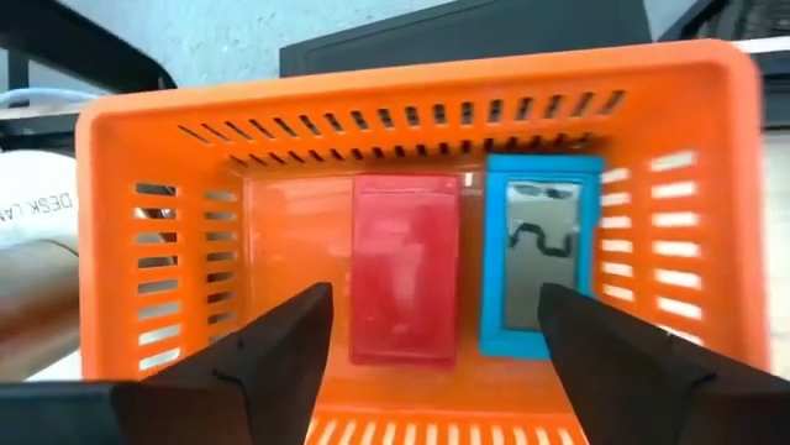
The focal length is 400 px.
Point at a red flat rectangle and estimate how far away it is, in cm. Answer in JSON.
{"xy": [406, 265], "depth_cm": 11.8}
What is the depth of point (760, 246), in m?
0.076
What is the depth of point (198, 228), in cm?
13.0
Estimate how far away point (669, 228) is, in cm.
9.7
